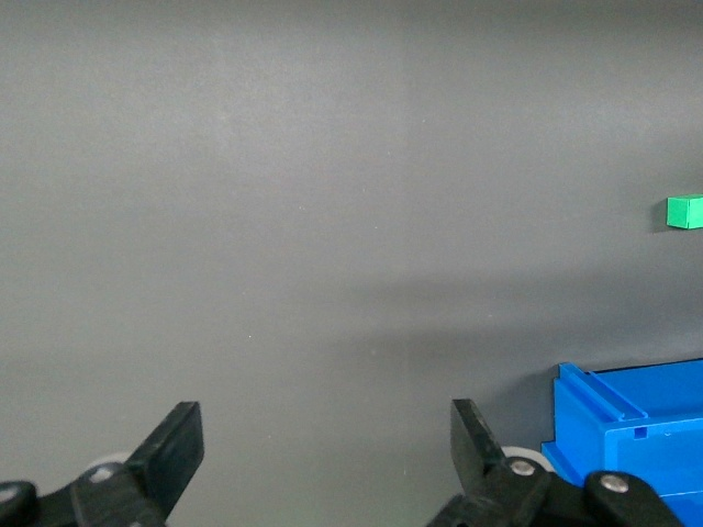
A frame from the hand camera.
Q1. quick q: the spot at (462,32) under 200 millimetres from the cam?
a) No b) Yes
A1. a)

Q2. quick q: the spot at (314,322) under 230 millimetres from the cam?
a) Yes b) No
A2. b)

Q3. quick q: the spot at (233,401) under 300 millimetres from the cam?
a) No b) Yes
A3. a)

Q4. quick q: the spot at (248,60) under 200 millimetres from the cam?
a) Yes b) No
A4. b)

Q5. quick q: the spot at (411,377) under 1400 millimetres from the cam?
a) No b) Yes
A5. b)

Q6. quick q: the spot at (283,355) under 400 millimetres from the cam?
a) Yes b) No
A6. b)

